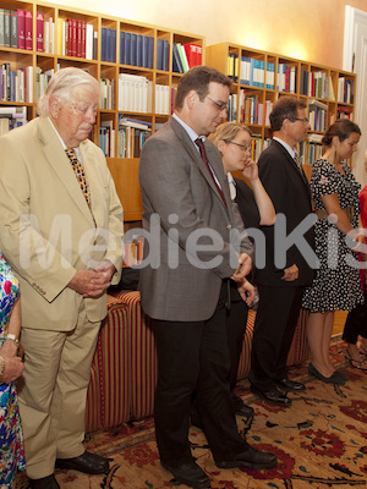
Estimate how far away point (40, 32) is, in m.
3.99
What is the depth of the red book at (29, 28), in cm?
395.3
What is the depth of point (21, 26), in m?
3.91
